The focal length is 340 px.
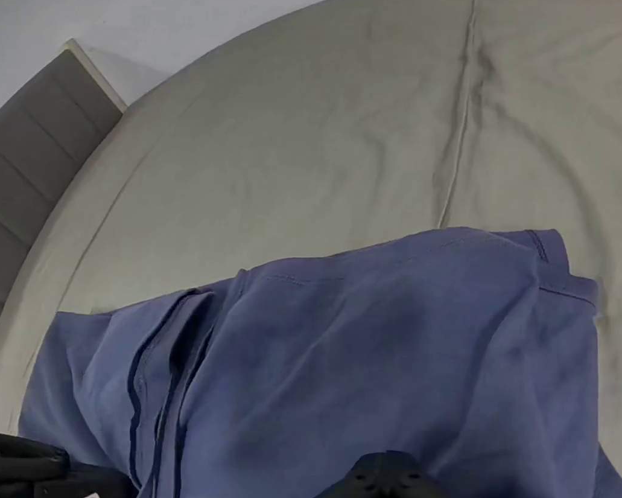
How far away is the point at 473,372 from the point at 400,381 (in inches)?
1.07

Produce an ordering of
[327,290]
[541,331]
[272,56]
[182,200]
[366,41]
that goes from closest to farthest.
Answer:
1. [541,331]
2. [327,290]
3. [182,200]
4. [366,41]
5. [272,56]

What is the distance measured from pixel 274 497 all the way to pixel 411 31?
1.722 ft

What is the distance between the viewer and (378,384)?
12.1 cm

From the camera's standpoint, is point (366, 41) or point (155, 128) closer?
point (366, 41)

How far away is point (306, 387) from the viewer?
0.137m

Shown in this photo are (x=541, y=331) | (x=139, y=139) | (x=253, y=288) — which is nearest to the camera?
(x=541, y=331)

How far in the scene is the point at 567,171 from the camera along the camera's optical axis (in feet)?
0.566

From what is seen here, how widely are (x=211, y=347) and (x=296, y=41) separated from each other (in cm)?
60.1

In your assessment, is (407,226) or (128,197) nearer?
(407,226)

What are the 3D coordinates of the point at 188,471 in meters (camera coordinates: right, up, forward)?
(-0.069, -0.109, 0.146)

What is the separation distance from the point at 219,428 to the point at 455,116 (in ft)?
0.882

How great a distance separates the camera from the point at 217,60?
31.61 inches

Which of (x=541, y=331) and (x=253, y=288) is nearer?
(x=541, y=331)

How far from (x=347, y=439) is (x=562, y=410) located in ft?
0.276

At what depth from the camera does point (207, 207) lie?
1.048 ft

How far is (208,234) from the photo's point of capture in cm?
29.0

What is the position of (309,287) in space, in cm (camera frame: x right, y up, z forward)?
(-0.1, -1.9, 16.9)

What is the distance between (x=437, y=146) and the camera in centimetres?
23.2

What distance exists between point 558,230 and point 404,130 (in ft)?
0.488

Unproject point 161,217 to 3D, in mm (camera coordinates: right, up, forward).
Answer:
(-164, 39, 360)

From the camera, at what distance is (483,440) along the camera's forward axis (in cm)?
9.0

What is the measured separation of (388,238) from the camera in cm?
19.8
